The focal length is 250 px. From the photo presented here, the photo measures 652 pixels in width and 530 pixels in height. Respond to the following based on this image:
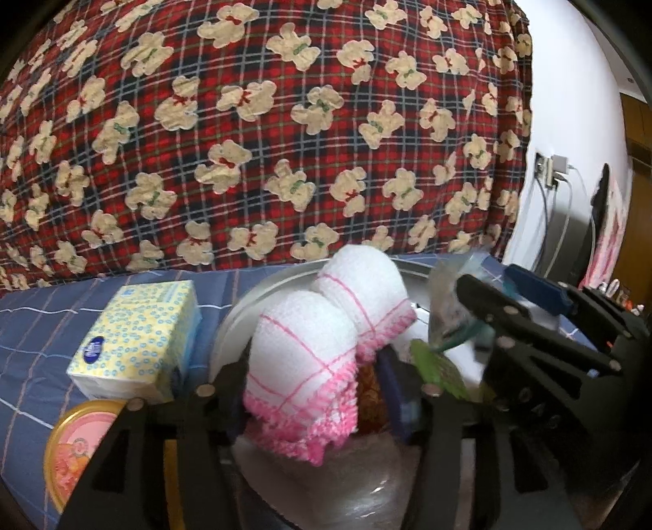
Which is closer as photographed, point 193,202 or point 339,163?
point 193,202

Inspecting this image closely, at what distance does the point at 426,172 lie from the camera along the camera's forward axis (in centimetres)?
36.5

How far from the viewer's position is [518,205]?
0.42m

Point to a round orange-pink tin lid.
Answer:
(78, 449)

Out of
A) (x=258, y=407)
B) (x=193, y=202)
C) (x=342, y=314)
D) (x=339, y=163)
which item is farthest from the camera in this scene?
(x=339, y=163)

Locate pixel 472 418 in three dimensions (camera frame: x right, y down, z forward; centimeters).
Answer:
(5.0, 4.5, 6.0)

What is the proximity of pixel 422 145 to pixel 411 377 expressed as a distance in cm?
38.6

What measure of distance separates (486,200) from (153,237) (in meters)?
0.62

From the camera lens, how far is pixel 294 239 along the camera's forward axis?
1.242ft

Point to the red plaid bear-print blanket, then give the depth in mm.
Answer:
(261,135), 276 mm

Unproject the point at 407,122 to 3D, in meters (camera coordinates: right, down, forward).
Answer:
(0.140, -0.247, 0.318)

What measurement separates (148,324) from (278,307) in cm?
13.5

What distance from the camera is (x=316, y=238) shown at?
387 mm

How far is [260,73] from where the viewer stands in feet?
0.75

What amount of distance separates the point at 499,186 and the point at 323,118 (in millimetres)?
401

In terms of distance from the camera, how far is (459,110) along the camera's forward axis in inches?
11.94

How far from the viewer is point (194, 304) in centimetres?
22.8

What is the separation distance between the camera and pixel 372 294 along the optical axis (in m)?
0.10

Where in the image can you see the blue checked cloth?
(49, 326)

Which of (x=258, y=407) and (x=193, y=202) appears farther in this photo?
(x=193, y=202)
